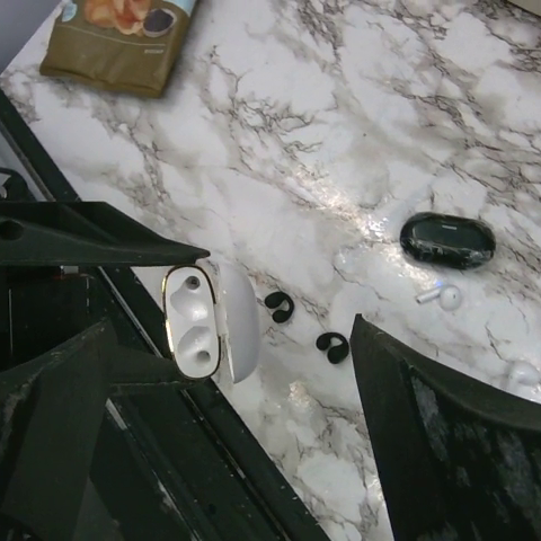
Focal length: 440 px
How far off is the black oval charging case from whoever took this picture? In centimeters, please. Leave out the unit.
32.5

What is the length of the black oval charging case at its widest or tallest, whichever is longer? In centimeters, please. Leave out the unit.
6.5

Tell me the width of the black oval charging case in the real world. In centimeters, please. Leave out the unit.
3.7

